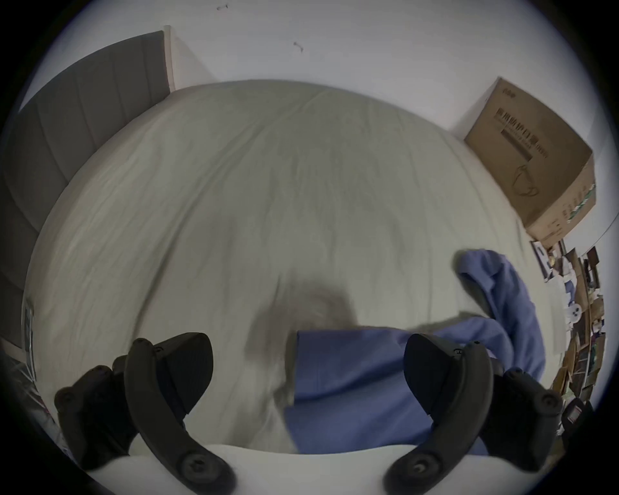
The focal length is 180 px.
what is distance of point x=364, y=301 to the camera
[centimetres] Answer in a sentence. From the lens, point x=364, y=301 is about 14.4 cm away.
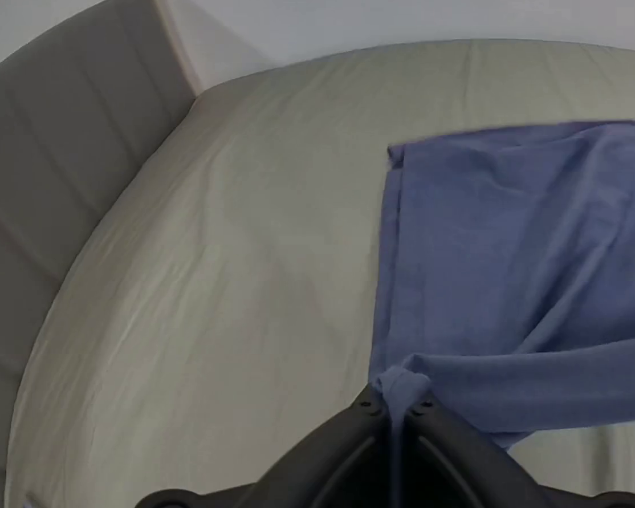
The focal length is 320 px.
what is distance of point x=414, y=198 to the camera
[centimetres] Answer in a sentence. From the lens, point x=414, y=198 is about 29.6 cm away.
